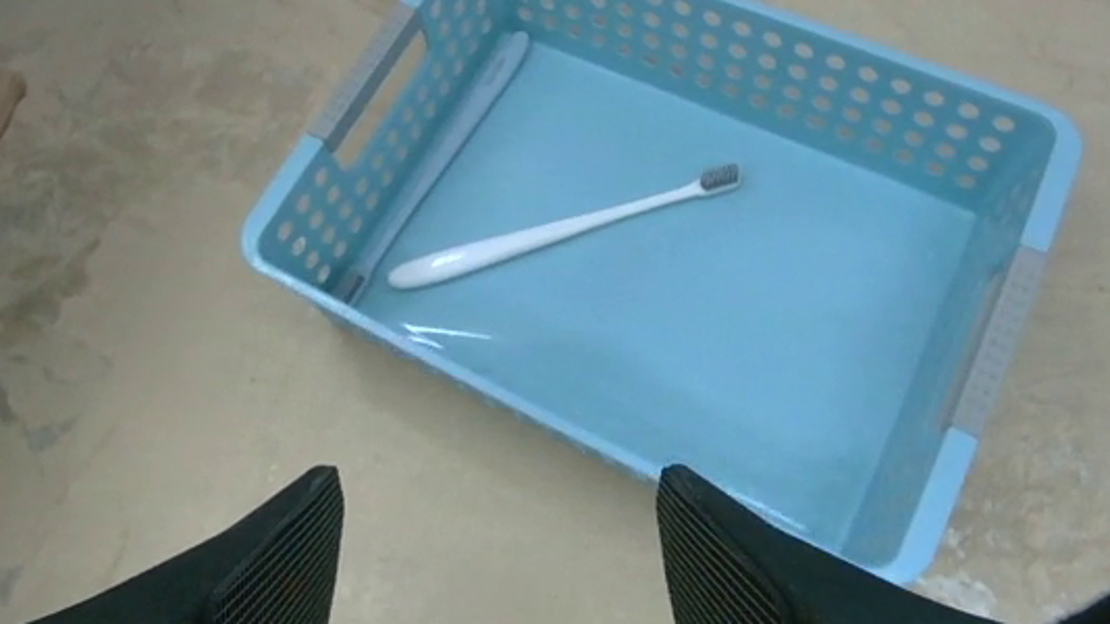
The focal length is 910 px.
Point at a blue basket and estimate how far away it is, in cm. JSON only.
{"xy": [765, 335], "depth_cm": 42.6}
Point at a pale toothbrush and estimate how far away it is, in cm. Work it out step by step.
Location: (429, 271)
Edges: (390, 282), (738, 176)
Span in the image = √((738 - 390)² + (282 - 176)²) = 364 px
Real span ≈ 18.1 cm
Depth = focal length × real span / span in the image = 910 × 18.1 / 364 = 45.2 cm
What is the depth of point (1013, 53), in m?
0.473
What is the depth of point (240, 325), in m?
0.463
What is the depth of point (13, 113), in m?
0.538
